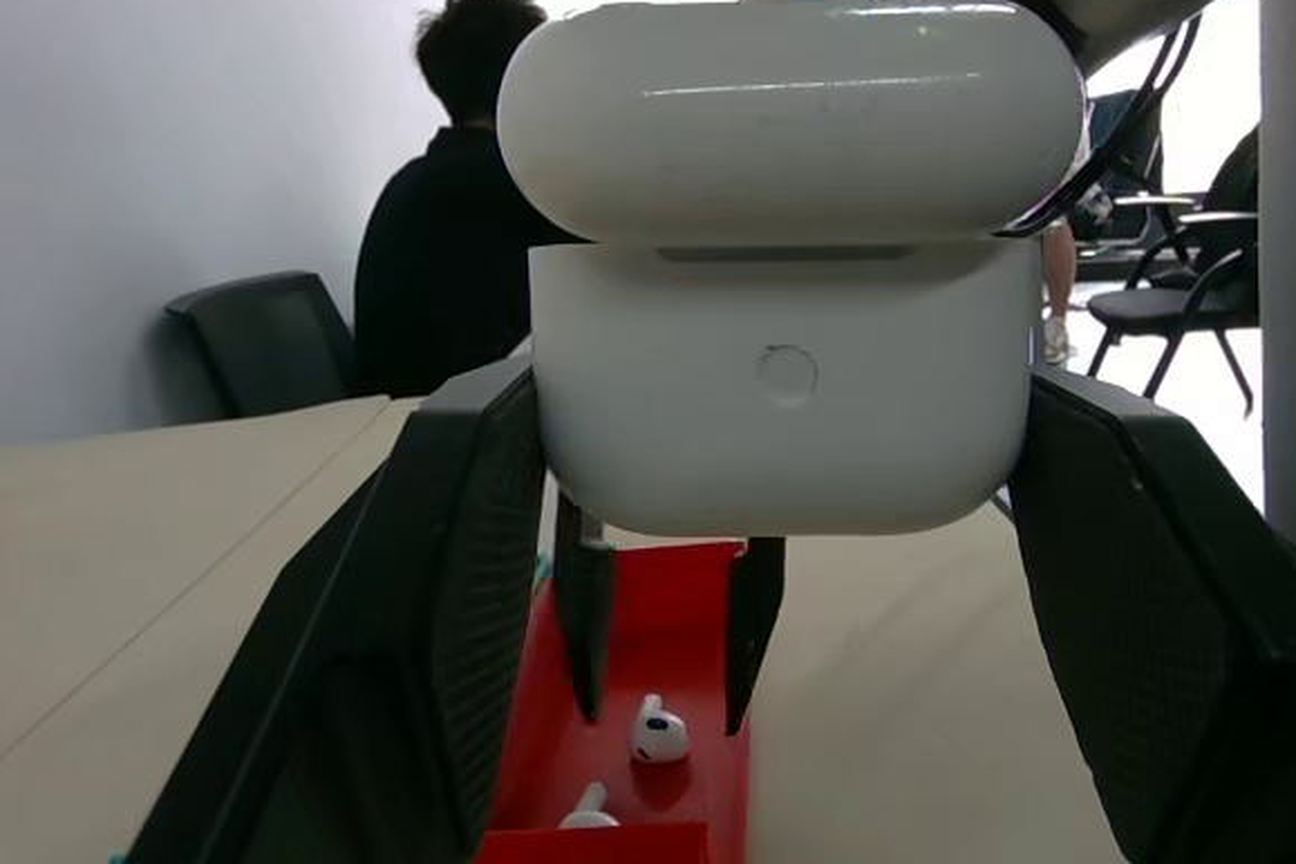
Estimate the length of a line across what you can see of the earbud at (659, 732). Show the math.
Real size ≈ 2.4 cm
Endpoints: (659, 697), (659, 762)
Apparent size = 762 - 697 = 65 px
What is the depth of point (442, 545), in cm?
6.6
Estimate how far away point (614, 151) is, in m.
0.074
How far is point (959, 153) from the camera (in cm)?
7.3
